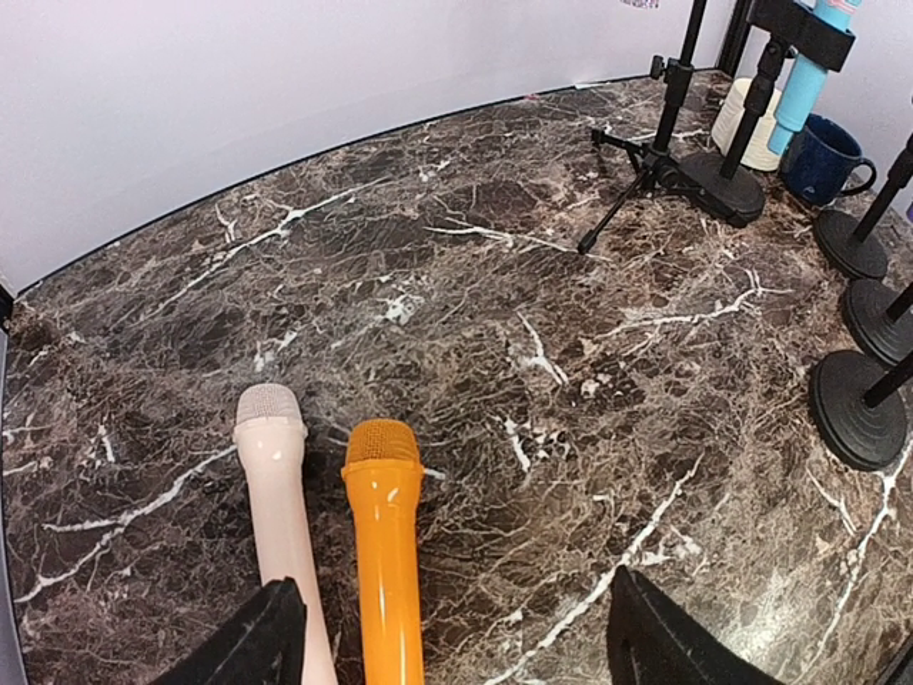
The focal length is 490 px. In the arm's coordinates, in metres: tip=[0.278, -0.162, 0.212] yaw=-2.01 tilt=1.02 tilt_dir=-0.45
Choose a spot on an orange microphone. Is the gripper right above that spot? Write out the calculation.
Orange microphone: pixel (381, 474)
Where the gripper would land: (452, 627)
Error right in the image ≈ -0.038 m
Error up in the image ≈ 0.083 m
Image right, in the arm's axes = (cos(yaw), sin(yaw)) = (cos(-2.01), sin(-2.01)) = (-0.425, -0.905)
Image up, in the arm's axes = (-sin(yaw), cos(yaw)) = (0.905, -0.425)
Move = error right × image right + error up × image up = -0.038 × (-0.425, -0.905) + 0.083 × (0.905, -0.425) = (0.091, -0.001) m
Target = tip + move = (0.278, -0.162) + (0.091, -0.001) = (0.369, -0.163) m
Length of the move = √(0.091² + (-0.001)²) = 0.091 m
Lined up (within 0.02 m)? 0.091 ≥ 0.02, so no
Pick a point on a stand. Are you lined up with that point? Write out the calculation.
Stand: pixel (853, 398)
Where the gripper would land: (452, 627)
Error right in the image ≈ 0.342 m
Error up in the image ≈ 0.126 m
Image right, in the arm's axes = (cos(yaw), sin(yaw)) = (cos(-2.01), sin(-2.01)) = (-0.425, -0.905)
Image up, in the arm's axes = (-sin(yaw), cos(yaw)) = (0.905, -0.425)
Move = error right × image right + error up × image up = 0.342 × (-0.425, -0.905) + 0.126 × (0.905, -0.425) = (-0.031, -0.363) m
Target = tip + move = (0.278, -0.162) + (-0.031, -0.363) = (0.247, -0.525) m
Length of the move = √((-0.031)² + (-0.363)²) = 0.364 m
Lined up (within 0.02 m)? 0.364 ≥ 0.02, so no
